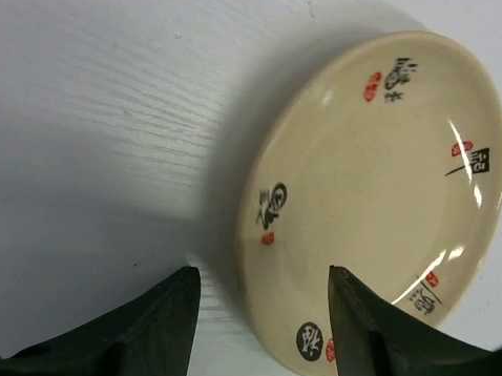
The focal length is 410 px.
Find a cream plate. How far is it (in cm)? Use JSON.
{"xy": [380, 182], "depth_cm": 17.6}
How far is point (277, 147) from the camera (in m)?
0.138
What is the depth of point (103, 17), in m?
0.113
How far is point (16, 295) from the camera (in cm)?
12.2
